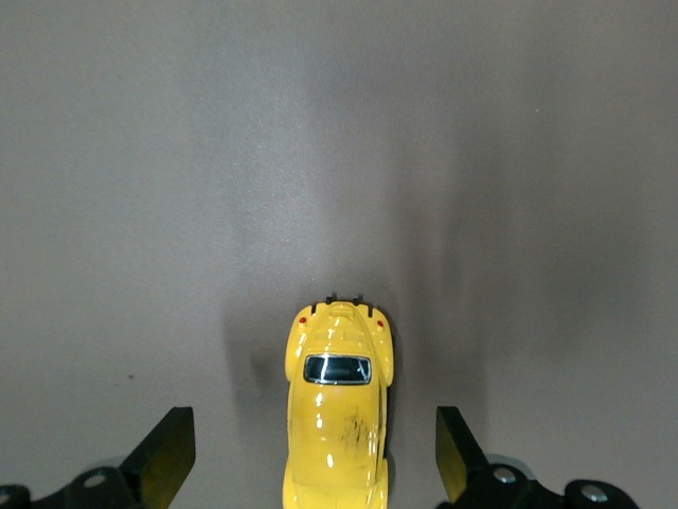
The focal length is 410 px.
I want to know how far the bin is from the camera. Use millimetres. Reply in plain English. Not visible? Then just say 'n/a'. n/a
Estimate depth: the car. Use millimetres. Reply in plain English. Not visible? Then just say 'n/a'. It's about 152mm away.
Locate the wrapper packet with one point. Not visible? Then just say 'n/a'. n/a
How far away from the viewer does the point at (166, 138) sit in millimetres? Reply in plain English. I'd say 171mm.
